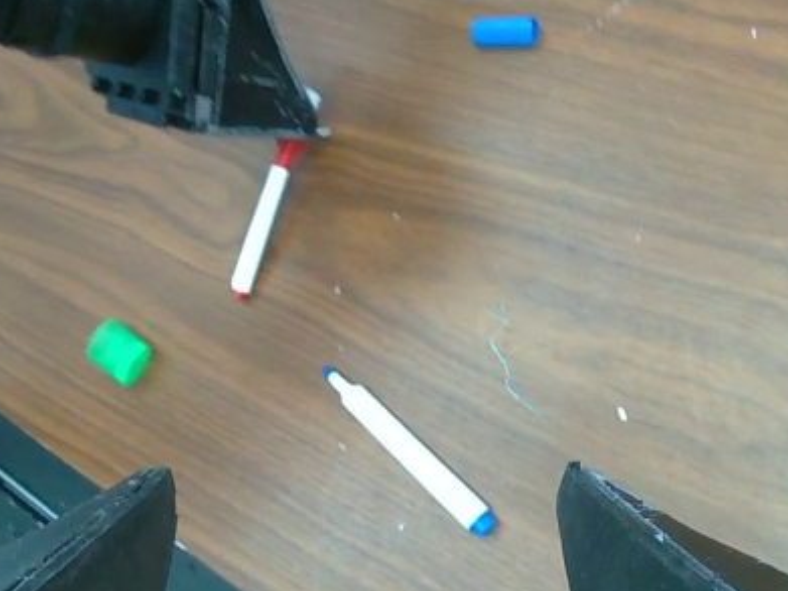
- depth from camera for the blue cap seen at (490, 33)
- About 38.1 centimeters
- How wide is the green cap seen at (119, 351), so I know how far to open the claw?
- About 3.6 centimeters
